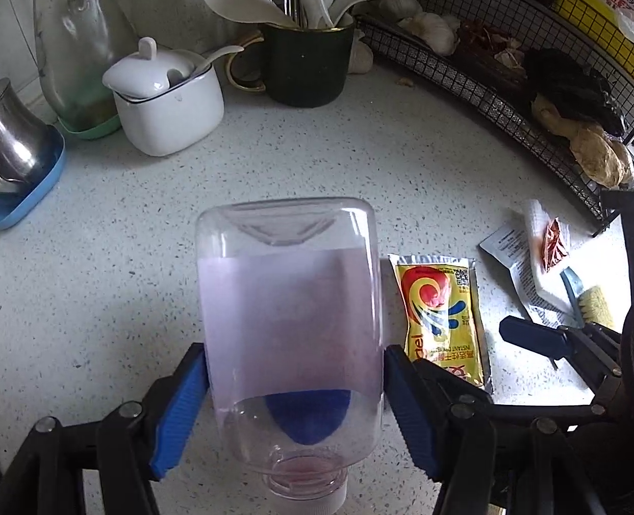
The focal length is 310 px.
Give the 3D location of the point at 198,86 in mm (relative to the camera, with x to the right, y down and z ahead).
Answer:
(-86, -128, 195)

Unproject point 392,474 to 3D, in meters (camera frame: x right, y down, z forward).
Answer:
(0.046, 0.124, 0.144)

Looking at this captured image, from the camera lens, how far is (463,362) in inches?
6.92

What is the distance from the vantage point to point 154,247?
195mm

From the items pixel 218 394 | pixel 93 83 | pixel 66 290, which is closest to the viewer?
pixel 218 394

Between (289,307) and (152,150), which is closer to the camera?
(289,307)

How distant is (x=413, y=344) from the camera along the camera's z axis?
0.586ft

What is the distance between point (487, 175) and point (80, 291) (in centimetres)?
35.9

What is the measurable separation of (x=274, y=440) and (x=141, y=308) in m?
0.130

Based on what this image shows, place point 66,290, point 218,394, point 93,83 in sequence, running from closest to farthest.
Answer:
1. point 218,394
2. point 66,290
3. point 93,83

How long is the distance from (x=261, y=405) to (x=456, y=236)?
0.192 m

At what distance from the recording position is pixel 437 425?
0.068m

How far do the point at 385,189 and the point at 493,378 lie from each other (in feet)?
0.530

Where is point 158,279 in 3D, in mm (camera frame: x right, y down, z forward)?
(-103, 14, 185)

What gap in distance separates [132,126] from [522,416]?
0.283m

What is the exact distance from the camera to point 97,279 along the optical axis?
0.178 meters

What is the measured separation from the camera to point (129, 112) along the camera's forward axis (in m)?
0.184

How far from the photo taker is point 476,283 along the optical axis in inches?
7.88

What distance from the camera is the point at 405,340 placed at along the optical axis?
182mm

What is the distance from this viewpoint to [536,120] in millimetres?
246

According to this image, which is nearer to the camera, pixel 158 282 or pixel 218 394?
pixel 218 394

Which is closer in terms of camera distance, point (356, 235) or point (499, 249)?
point (356, 235)

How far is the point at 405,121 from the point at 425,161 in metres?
0.057
